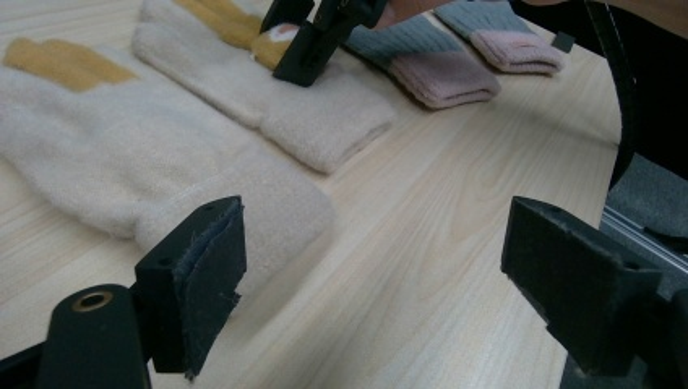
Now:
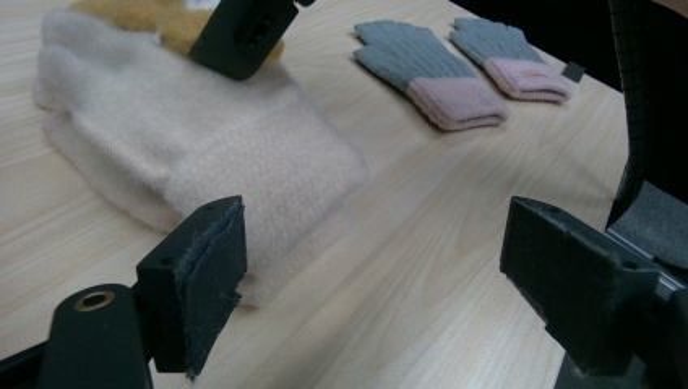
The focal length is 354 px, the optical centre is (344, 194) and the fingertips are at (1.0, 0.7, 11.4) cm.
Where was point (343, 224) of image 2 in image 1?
[325, 216]
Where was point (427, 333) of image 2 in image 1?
[423, 330]
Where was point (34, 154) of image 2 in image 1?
out of view
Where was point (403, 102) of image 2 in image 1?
[386, 81]
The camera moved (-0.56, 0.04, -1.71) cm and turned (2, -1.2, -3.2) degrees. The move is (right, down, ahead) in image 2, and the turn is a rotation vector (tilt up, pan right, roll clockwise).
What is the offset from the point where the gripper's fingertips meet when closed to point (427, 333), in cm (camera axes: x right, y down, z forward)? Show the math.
In image 1: (423, 330)
Lens distortion: small
With the camera's turn undone = (423, 330) rotated by (-2, 1.2, 3.2) degrees = (424, 350)
Disparity in y = 350 - 333 = 17 px
Pixels from centre = 350 - 194 = 156 px
Depth = (focal length × move down - pixels from centre × move ahead) / disparity = (354 × 0.04 - 156 × (-1.71)) / 17 = (14.16 - (-266.76)) / 17 = 280.92 / 17 = 16.5 cm
Right of the camera = (x - centre x) × depth / focal length = (427 - 344) × 16.5 / 354 = 3.9 cm
Down from the camera = (y - centre y) × depth / focal length = (333 - 194) × 16.5 / 354 = 6.5 cm
Offset = (right, down, depth) - fingertips = (3.9, 6.5, 16.5) - (1.0, 0.7, 11.4) = (2.9, 5.8, 5.1) cm
Between the fingers? no
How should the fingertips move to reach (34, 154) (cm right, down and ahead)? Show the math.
In image 1: out of view, so can't triangulate
Depth ≈ 18.1 cm
Right of the camera ≈ -16.0 cm
Down from the camera ≈ -2.1 cm
Offset = (right, down, depth) - fingertips = (-16.0, -2.1, 18.1) - (1.0, 0.7, 11.4) = (-17.0, -2.8, 6.7) cm
Between the fingers? no
